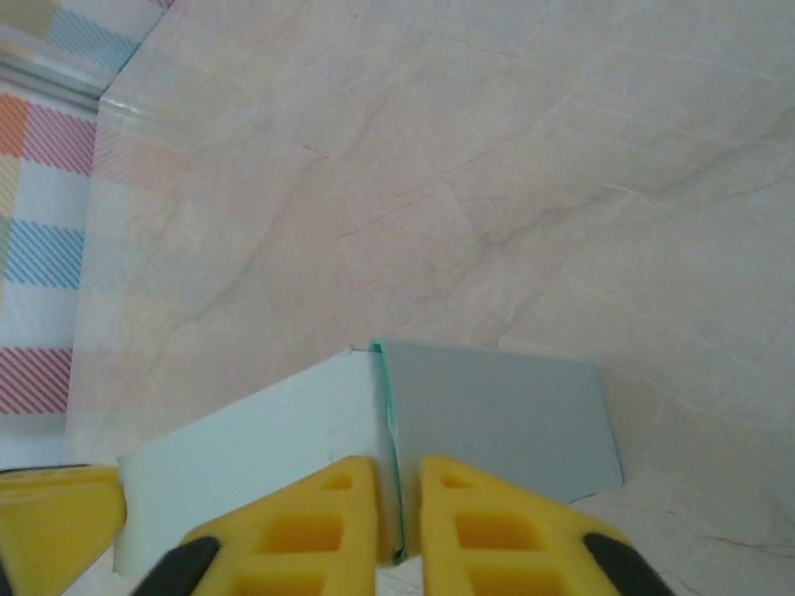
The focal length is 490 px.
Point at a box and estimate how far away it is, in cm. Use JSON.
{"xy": [261, 447], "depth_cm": 11.8}
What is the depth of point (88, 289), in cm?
62.1
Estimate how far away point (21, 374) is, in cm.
64.6
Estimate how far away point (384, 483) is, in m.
0.090
